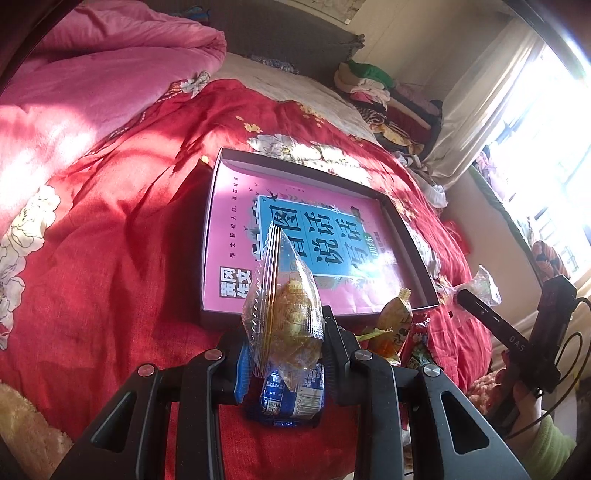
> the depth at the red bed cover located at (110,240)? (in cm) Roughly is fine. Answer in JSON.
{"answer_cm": 17}
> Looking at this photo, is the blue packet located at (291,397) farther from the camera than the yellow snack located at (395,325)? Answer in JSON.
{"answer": false}
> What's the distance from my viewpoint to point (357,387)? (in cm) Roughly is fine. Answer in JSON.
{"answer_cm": 7}
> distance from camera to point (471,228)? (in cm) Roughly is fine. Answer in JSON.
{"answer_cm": 134}
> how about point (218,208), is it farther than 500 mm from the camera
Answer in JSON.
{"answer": false}
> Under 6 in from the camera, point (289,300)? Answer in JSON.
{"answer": true}
